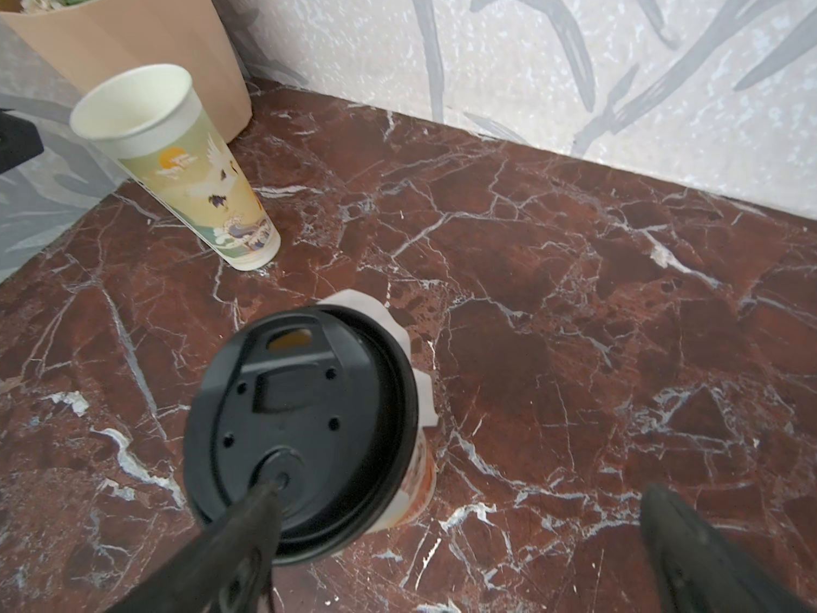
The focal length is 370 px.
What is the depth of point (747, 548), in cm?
24.5
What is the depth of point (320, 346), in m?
0.139
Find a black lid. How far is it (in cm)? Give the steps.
Location: (304, 408)
Endpoints: (205, 374), (399, 483)
Span in the image = √((399 - 205)² + (483 - 374)²) = 223 px
True span ≈ 8.2 cm
Distance from the camera = focal length · true span / span in the image = 370 · 8.2 / 223 = 13.6 cm
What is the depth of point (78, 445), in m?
0.323
